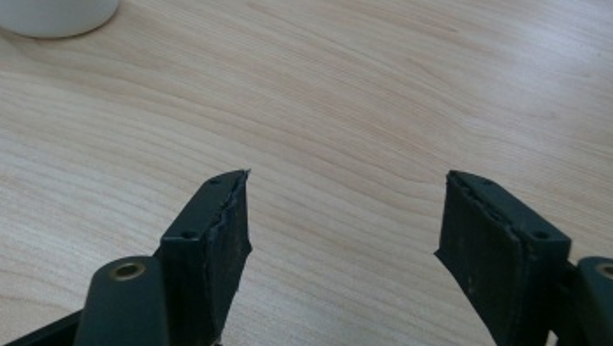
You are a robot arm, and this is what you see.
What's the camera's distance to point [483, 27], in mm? 286 millimeters
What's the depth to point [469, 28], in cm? 28.1 centimeters
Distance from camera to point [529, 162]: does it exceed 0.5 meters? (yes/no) no
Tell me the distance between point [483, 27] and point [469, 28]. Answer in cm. 1.4 centimeters
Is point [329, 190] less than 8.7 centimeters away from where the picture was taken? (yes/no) no
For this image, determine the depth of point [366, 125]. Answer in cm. 20.4 centimeters
